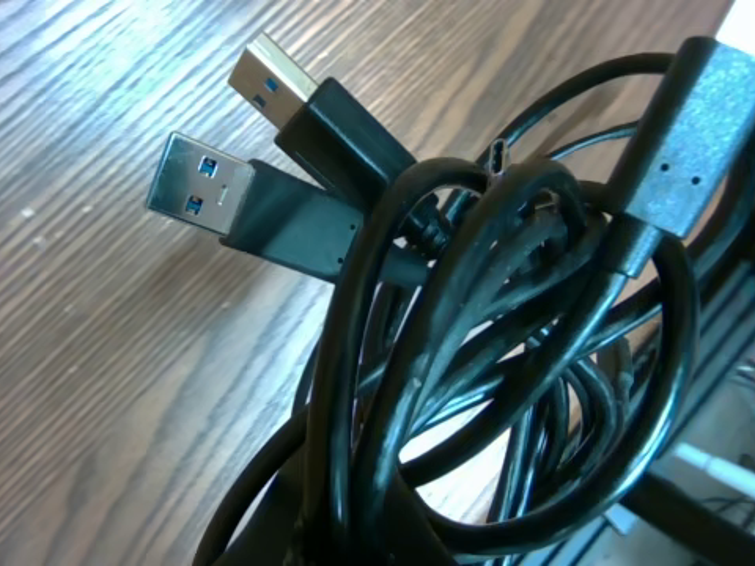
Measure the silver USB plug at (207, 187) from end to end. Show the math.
True span ≈ 1.2 cm
Edges: (159, 169), (241, 200)
Span in the image = √((241 - 159)² + (200 - 169)²) = 88 px
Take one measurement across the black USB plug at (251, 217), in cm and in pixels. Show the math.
True span ≈ 1.4 cm
Edges: (240, 249), (270, 166)
Span in the image = √((270 - 240)² + (249 - 166)²) = 88 px
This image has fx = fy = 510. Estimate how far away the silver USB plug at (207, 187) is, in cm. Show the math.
Depth = focal length · true span / span in the image = 510 · 1.2 / 88 = 7.0 cm
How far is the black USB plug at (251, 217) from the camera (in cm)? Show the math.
Depth = focal length · true span / span in the image = 510 · 1.4 / 88 = 8.1 cm
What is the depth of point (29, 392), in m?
0.194
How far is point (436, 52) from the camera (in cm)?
22.8
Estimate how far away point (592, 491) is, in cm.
9.5
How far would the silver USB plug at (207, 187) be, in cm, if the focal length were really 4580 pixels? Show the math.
Depth = focal length · true span / span in the image = 4580 · 1.2 / 88 = 62.5 cm
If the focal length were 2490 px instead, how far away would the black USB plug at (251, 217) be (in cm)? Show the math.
Depth = focal length · true span / span in the image = 2490 · 1.4 / 88 = 39.6 cm
